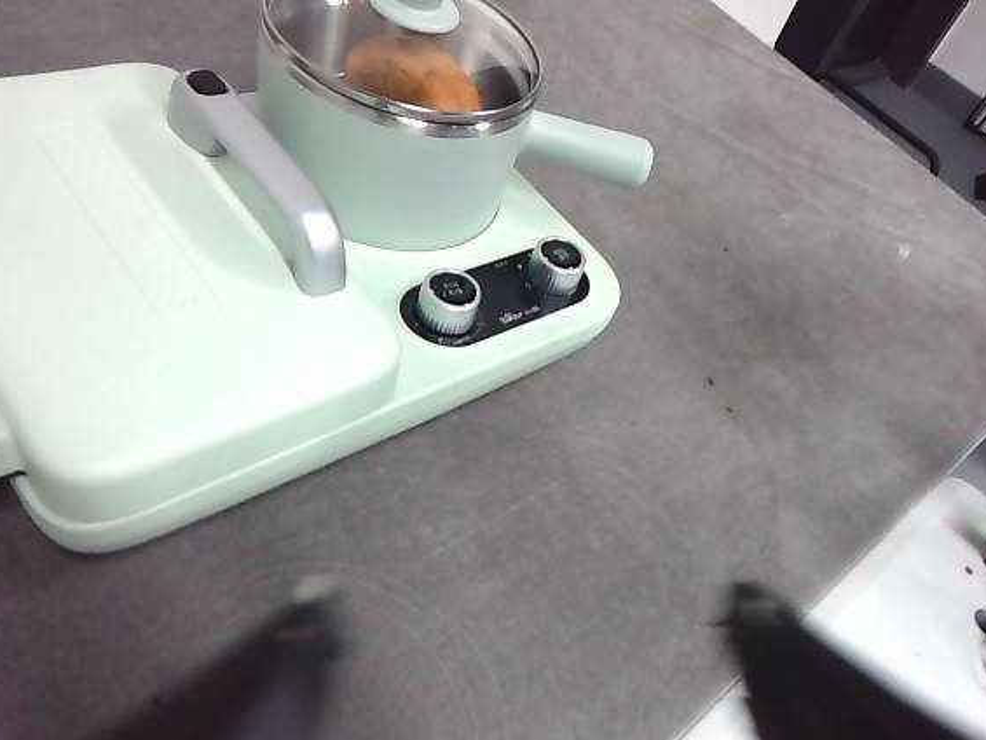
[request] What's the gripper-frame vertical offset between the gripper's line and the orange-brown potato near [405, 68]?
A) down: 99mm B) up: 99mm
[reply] B) up: 99mm
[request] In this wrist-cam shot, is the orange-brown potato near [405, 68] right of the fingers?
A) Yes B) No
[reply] B) No
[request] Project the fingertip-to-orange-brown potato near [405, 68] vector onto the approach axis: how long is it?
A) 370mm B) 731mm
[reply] A) 370mm
